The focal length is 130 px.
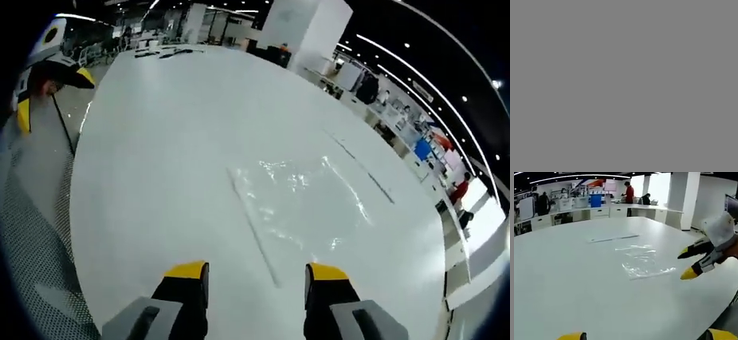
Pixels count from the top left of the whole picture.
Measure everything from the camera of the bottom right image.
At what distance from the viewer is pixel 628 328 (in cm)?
21.8

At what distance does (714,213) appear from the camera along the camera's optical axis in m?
3.68

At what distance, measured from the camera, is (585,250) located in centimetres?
53.5

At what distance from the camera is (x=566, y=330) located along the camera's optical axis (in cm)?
20.4

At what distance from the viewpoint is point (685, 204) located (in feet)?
12.36

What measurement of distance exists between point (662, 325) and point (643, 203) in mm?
4325

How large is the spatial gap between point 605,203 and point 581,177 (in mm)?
3932

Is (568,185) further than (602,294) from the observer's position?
Yes

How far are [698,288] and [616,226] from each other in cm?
72.9

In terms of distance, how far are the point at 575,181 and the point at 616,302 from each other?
7.26 m

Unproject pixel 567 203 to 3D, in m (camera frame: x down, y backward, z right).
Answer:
(-1.033, -2.168, -1.140)

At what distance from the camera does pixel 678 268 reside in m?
0.43

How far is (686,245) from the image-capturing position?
65.2 centimetres

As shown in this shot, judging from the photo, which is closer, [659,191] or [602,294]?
[602,294]

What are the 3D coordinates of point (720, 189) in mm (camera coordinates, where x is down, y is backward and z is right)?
(-2537, -3245, 3170)

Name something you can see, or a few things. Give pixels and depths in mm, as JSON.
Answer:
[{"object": "wide white table", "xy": [538, 291], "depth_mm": 294}, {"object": "thin strip", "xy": [612, 238], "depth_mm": 671}]

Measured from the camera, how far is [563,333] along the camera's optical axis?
0.20 m

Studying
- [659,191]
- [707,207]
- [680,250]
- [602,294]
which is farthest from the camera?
[659,191]
